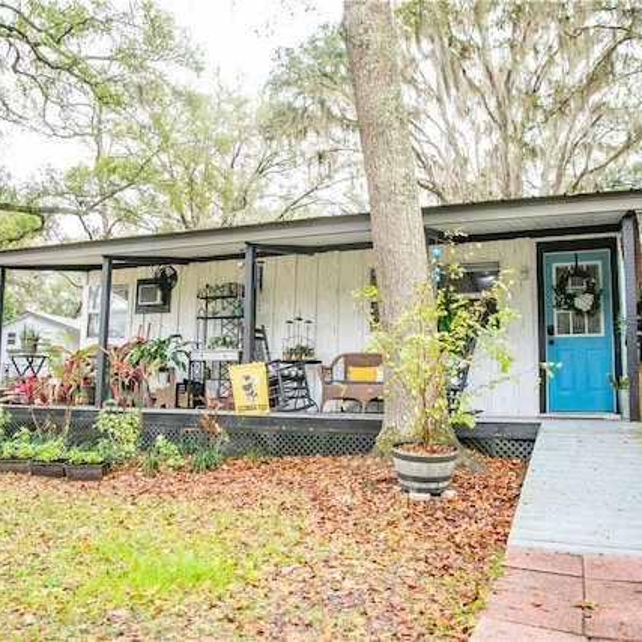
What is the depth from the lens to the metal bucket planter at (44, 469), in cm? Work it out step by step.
Opposite edges: (29, 469), (64, 470)
Actual size across the view ≈ 36.8 cm
Apparent size = √((64 − 29)² + (470 − 469)²) = 35 px
Focal length ≈ 560 px
Depth = focal length × actual size ÷ apparent size = 560 × 36.8 ÷ 35 = 588.8 cm
